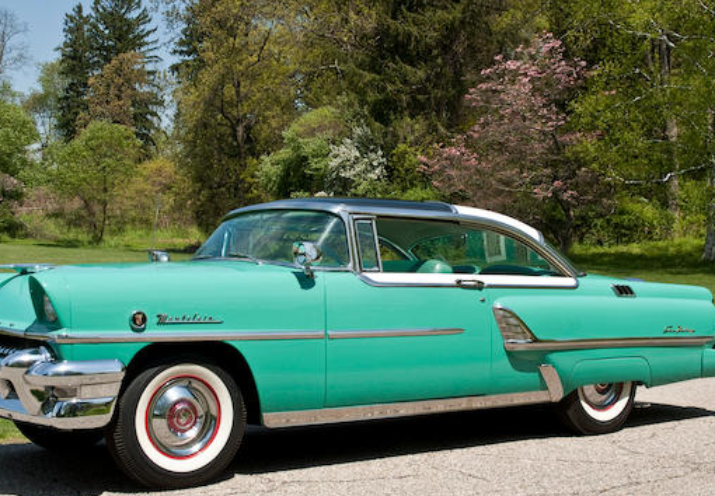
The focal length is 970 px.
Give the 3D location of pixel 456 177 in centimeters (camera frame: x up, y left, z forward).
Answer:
(263, -367, 3616)

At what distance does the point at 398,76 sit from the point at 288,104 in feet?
45.4

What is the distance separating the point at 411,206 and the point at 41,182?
62.6 m

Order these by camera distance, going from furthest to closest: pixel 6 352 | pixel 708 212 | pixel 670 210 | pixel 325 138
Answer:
pixel 325 138, pixel 670 210, pixel 708 212, pixel 6 352

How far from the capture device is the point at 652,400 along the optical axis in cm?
849

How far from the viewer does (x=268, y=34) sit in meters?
51.2

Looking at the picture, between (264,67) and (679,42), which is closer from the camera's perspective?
(679,42)

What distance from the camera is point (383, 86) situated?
40.7m

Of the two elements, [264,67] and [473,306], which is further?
[264,67]

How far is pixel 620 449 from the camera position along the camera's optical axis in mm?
6342

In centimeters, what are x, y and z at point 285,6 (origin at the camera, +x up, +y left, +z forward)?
(1223, 366, 4925)

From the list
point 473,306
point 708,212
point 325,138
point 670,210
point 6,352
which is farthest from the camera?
point 325,138

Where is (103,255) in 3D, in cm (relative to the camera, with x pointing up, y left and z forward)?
(-34, 1122, 4259)

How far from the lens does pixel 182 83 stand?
59698 millimetres

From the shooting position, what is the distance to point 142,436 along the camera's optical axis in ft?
16.0

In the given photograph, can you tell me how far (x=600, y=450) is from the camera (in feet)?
20.6

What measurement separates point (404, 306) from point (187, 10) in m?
47.6

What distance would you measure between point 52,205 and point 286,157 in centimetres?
2249

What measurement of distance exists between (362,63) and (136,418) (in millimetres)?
37829

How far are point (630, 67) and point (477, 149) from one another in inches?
248

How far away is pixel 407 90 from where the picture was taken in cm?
4039

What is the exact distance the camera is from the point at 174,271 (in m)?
5.20

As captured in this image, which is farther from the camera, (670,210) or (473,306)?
(670,210)
